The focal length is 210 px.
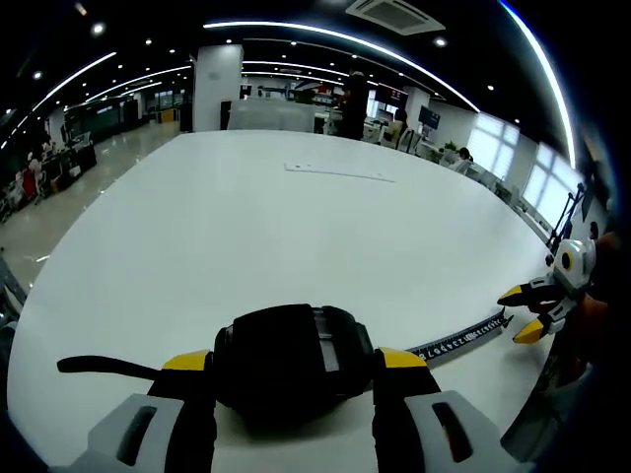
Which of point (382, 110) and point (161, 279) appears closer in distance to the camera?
point (161, 279)

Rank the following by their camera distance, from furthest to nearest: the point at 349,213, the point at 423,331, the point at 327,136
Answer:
the point at 327,136 → the point at 349,213 → the point at 423,331

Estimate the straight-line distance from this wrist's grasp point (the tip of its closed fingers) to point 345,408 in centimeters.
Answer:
6.1

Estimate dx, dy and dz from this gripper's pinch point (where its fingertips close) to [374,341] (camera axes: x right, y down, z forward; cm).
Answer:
(5.6, 2.2, 4.7)

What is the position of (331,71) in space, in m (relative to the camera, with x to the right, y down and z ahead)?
(0.737, -4.922, 4.194)

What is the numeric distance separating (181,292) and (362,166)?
56.7cm

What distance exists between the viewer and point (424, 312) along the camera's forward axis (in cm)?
19.1

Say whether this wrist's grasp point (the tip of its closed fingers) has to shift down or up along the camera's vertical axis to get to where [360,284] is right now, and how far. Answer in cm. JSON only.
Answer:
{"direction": "up", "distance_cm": 2.1}

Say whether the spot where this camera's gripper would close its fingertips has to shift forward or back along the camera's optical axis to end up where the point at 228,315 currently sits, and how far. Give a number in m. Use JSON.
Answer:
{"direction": "forward", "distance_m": 0.047}

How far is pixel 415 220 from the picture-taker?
0.355 meters

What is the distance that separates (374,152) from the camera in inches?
31.72

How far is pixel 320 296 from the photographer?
0.637 ft

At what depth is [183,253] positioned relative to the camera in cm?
20.6

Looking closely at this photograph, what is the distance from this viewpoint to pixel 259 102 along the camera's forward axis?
0.874m

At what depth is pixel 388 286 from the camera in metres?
0.216

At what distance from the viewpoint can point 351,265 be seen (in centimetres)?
23.3

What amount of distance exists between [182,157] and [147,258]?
40.8cm

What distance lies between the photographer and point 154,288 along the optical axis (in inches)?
6.47

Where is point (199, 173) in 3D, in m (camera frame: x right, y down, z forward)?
(-0.219, -0.156, 0.374)

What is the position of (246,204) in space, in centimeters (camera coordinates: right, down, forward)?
(-8.8, -6.7, 30.1)

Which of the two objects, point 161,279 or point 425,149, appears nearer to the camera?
point 161,279

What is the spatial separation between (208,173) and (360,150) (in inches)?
24.96

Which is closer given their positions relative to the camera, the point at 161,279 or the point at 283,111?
the point at 161,279

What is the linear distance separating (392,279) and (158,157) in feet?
2.166

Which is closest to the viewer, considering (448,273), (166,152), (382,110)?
(448,273)

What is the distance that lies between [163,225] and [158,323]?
0.153 meters

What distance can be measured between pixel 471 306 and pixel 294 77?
6.644 m
